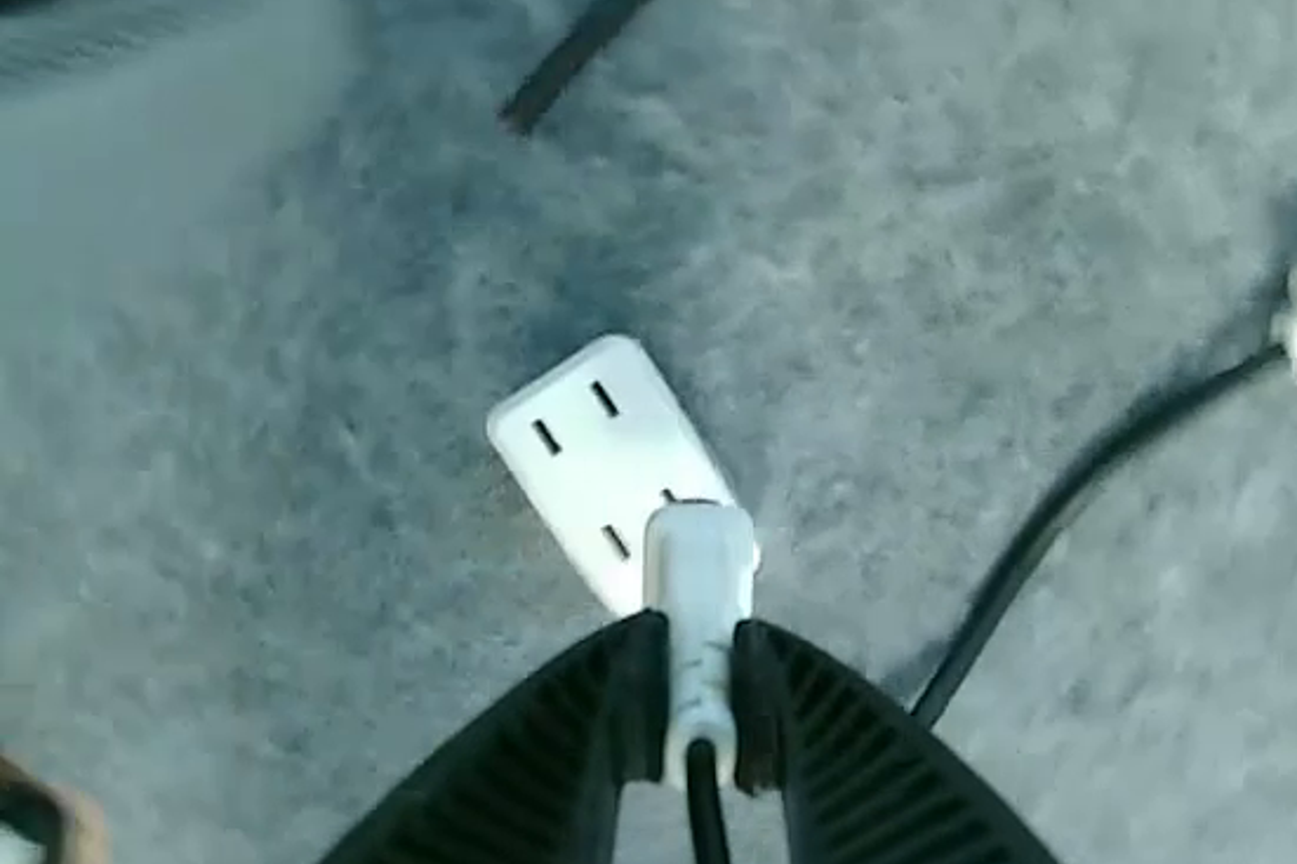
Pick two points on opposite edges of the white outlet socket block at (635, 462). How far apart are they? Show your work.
True span ~ 3.1 cm
Endpoints: (546, 521), (691, 426)
Apparent span = sqrt((691 - 546)**2 + (521 - 426)**2) = 173 px
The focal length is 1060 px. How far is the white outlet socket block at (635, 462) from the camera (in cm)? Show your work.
Depth = focal length * true span / apparent span = 1060 * 3.1 / 173 = 19.0 cm
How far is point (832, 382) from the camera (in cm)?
20.0
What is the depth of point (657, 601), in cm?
13.8
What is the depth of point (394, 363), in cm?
20.0
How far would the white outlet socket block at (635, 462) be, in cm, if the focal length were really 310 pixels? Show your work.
Depth = focal length * true span / apparent span = 310 * 3.1 / 173 = 5.6 cm
